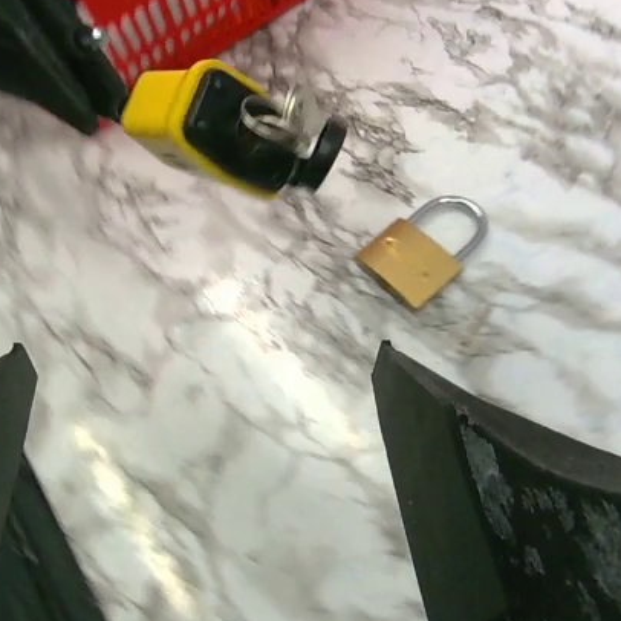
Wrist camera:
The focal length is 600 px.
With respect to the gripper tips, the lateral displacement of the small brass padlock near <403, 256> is 5.7 in right.
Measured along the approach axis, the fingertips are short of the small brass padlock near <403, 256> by 9.3 in.
